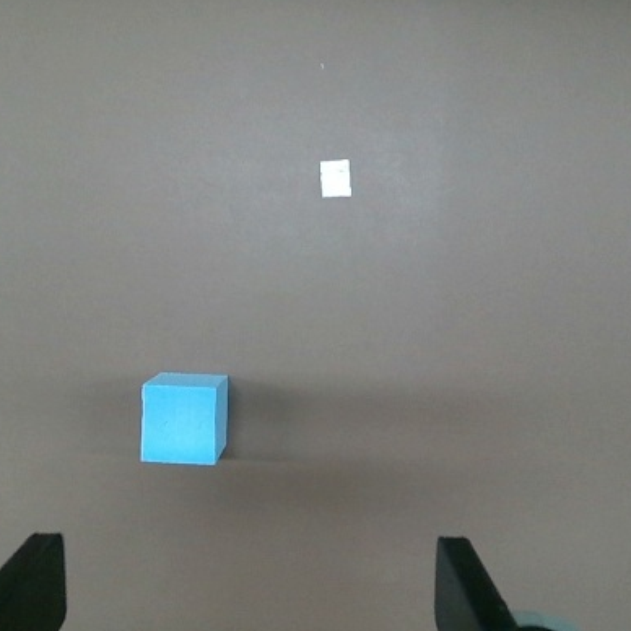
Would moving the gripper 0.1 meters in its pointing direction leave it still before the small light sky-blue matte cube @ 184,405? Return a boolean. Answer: True
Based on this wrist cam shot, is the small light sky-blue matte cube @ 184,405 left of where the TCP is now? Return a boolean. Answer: True
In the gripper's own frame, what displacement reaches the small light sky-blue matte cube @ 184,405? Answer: 0.073 meters left, 0.038 meters down, 0.318 meters forward
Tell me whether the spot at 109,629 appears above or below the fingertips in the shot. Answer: Below
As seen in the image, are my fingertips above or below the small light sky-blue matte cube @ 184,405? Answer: Below
